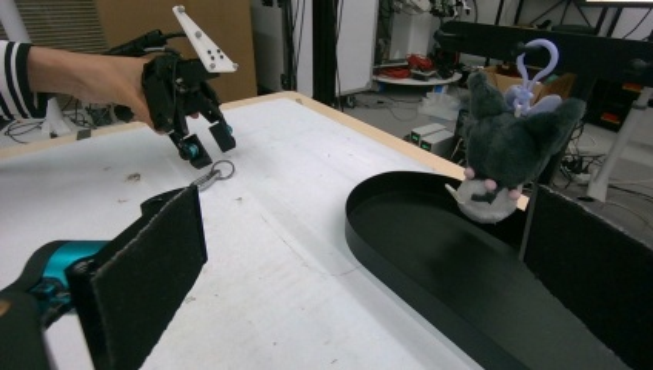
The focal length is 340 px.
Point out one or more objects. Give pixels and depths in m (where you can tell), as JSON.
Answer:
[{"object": "ring", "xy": [214, 174]}, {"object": "grey plush toy", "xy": [505, 145], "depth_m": 0.259}, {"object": "lilac hook", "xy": [539, 59], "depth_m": 0.247}, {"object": "black oval tray", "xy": [430, 255], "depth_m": 0.318}]

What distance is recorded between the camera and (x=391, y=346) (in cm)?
23.9

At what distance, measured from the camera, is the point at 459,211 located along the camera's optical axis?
14.41 inches

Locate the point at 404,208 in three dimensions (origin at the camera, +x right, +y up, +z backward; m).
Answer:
(0.088, -0.028, -0.380)

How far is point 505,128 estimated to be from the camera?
0.858ft

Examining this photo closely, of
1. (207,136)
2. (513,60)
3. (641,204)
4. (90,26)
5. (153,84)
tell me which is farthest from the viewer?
(90,26)

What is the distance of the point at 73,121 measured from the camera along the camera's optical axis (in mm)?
1983

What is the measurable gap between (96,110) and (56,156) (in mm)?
1889

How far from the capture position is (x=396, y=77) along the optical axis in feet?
9.453

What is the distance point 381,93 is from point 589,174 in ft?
5.574

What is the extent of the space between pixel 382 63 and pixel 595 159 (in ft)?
5.802

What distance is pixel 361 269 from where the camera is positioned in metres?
0.302

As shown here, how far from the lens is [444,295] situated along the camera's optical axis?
0.278 metres

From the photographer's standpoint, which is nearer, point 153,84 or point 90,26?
point 153,84

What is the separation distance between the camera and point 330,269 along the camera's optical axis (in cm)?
30.2

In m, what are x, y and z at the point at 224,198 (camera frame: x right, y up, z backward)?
(-0.121, -0.016, -0.397)

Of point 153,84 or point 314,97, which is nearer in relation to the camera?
point 153,84

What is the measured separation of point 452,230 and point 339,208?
0.122m
